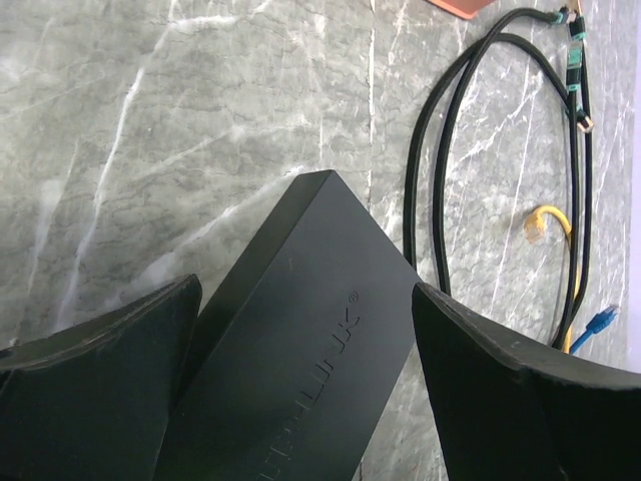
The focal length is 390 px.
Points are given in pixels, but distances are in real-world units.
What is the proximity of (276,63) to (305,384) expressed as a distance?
0.458ft

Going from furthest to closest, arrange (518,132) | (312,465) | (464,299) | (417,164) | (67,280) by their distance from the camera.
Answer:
(518,132)
(464,299)
(417,164)
(312,465)
(67,280)

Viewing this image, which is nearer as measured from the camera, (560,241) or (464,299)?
(464,299)

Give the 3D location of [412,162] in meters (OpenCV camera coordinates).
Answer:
(0.056, -0.048, 0.237)

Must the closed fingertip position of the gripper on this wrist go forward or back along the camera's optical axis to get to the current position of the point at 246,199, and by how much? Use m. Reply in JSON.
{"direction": "forward", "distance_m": 0.019}

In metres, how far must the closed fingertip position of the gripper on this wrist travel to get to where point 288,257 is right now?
0.014

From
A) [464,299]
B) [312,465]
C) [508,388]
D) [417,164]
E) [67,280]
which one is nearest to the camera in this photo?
[508,388]

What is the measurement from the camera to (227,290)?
153 millimetres

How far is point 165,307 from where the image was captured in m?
0.120

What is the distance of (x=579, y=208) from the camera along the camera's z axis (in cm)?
41.6

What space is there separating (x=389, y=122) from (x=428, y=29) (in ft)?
0.250

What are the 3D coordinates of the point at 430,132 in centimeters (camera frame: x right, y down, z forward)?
(7.2, -7.1, 25.2)

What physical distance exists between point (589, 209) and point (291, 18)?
0.418m

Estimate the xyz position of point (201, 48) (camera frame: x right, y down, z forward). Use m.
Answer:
(-0.046, -0.077, 0.153)

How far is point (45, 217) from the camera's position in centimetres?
12.2

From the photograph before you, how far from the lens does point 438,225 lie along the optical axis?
0.815ft

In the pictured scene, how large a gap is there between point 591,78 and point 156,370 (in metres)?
0.559

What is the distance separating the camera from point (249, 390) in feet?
0.467

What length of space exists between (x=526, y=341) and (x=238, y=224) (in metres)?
0.116

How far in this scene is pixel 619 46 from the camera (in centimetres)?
53.1

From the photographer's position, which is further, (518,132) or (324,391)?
(518,132)

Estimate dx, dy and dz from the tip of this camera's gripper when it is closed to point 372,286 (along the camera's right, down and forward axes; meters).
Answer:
(0.030, 0.002, 0.033)

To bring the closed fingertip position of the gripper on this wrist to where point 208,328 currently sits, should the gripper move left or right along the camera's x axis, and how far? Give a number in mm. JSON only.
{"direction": "left", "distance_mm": 35}

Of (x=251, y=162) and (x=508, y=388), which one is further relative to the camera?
(x=251, y=162)

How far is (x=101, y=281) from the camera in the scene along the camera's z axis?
0.436 ft

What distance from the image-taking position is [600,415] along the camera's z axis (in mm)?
51

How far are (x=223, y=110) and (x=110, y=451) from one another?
0.125m
